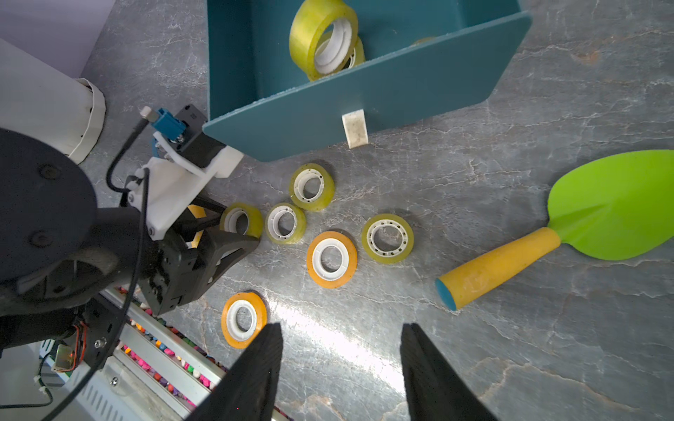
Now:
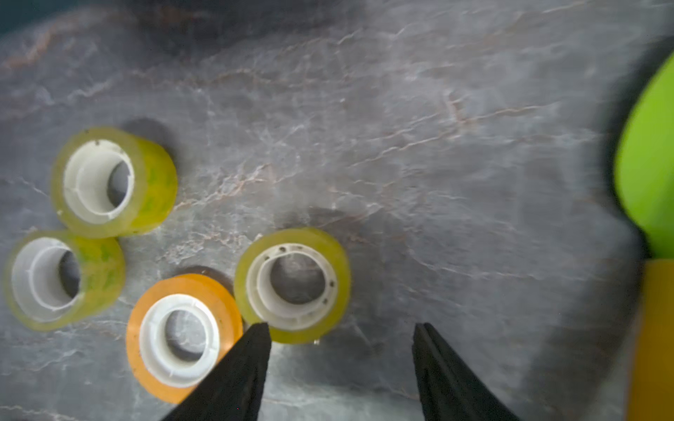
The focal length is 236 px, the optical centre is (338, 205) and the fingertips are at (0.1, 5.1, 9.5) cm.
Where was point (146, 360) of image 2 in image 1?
[314, 266]
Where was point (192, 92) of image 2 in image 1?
[346, 151]
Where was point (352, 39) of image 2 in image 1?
[424, 132]
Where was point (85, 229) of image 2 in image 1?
[301, 205]
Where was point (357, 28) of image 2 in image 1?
[427, 128]
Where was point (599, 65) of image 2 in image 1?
[555, 153]
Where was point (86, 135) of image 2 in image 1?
[305, 166]
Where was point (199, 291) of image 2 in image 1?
[341, 238]
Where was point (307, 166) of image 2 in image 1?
[396, 189]
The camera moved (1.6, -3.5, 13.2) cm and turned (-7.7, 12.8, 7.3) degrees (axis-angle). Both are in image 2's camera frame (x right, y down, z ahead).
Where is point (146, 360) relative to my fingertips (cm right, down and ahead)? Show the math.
Same point in image 1: (314, 266)
Lens distortion: small
With the camera's turn undone = (314, 266) rotated by (7.7, -12.8, -7.3) degrees = (266, 241)
Disparity in x = 266 − 146 = 120 px
Pixels from centre = 266 − 338 = -72 px
Depth = (focal length × move right − pixels from centre × move ahead) / disparity = (236 × 1.6 − (-72) × 13.2) / 120 = (377.6 − (-950.4)) / 120 = 1328 / 120 = 11.1 cm
Right of the camera ≈ -9.0 cm
Down from the camera ≈ 6.8 cm
From the fingertips = (right, down, depth) − fingertips = (-9.0, 6.8, 11.1) − (0.1, 5.1, 9.5) = (-9.1, 1.7, 1.6) cm
Is that point where the fingertips would close? no
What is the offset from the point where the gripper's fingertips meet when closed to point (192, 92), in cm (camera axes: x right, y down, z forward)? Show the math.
Same point in image 1: (346, 151)
Lens distortion: small
With the camera's turn undone = (346, 151) rotated by (7.7, -12.8, -7.3) degrees = (282, 118)
Disparity in x = 282 − 192 = 90 px
Pixels from centre = 282 − 338 = -56 px
Depth = (focal length × move right − pixels from centre × move ahead) / disparity = (236 × 1.6 − (-56) × 13.2) / 90 = (377.6 − (-739.2)) / 90 = 1116.8 / 90 = 12.4 cm
Right of the camera ≈ -7.6 cm
Down from the camera ≈ -5.5 cm
From the fingertips = (right, down, depth) − fingertips = (-7.6, -5.5, 12.4) − (0.1, 5.1, 9.5) = (-7.7, -10.6, 2.9) cm
Is that point where the fingertips would close? no
